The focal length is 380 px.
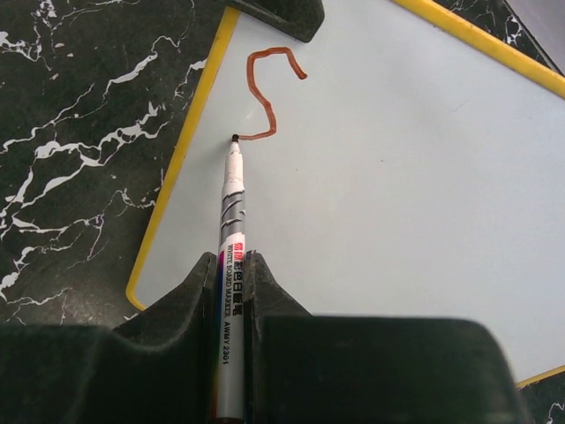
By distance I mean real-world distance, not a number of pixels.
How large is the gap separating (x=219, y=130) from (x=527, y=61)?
138 mm

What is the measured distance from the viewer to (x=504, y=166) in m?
0.205

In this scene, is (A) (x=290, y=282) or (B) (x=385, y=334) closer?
(B) (x=385, y=334)

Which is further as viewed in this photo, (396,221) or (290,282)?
(290,282)

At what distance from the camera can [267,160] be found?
0.209m

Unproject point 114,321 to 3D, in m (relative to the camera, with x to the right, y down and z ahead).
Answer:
(-0.144, 0.093, 0.315)

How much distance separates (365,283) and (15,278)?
275 millimetres

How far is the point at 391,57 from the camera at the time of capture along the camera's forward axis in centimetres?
16.7

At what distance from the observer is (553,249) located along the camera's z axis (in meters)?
0.244

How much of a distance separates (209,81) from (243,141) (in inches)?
1.39

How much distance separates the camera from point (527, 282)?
0.266 meters

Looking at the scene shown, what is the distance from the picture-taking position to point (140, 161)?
33.2 cm

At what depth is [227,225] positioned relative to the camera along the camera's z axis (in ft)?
0.490

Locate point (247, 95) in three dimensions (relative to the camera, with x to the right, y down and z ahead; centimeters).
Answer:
(-1.7, -5.6, 18.6)

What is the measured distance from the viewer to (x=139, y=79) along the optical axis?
0.336 metres

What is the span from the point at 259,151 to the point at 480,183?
11.9cm

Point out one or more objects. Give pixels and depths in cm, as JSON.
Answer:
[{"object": "slim white marker pen", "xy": [230, 208], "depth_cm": 15.5}, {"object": "yellow-framed white board", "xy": [425, 195], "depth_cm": 22.0}]

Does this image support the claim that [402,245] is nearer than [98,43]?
Yes
